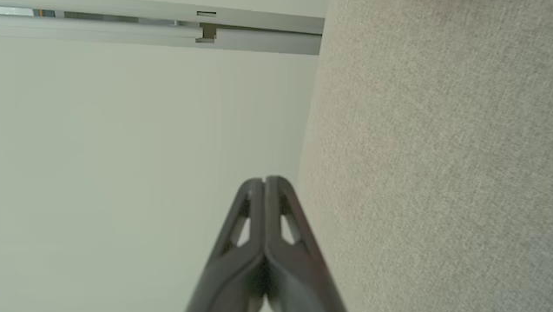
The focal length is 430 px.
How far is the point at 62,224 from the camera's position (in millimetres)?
914

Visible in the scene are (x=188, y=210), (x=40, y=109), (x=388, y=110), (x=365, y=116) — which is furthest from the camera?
(x=188, y=210)

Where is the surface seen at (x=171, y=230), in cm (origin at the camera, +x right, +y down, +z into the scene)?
(-24.5, 17.4, 98.4)

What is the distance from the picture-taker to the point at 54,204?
886mm

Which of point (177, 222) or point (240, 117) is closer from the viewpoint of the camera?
point (240, 117)

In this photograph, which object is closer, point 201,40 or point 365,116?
point 365,116

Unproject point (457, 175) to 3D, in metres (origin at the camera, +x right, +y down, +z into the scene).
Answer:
(0.091, 0.010, 0.223)

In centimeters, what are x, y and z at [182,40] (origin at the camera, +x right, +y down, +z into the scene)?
(-17.2, -21.1, 77.5)

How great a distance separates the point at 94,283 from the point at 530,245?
40.84 inches

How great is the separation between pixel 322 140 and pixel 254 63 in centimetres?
43.4

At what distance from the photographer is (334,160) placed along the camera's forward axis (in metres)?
0.386

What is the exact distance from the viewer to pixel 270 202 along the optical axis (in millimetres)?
95

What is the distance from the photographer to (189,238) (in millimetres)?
1004

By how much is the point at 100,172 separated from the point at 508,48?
83.1 centimetres

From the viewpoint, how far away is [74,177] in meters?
0.866

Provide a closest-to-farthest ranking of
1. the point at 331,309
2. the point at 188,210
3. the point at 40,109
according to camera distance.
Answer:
1. the point at 331,309
2. the point at 40,109
3. the point at 188,210

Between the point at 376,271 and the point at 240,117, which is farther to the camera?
the point at 240,117

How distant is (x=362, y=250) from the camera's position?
322mm

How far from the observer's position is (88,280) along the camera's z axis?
1.007m

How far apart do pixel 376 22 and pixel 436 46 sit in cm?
8.2

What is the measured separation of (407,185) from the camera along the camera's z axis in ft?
0.868

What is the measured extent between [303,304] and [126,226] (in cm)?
95.7

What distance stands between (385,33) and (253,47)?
0.536 metres
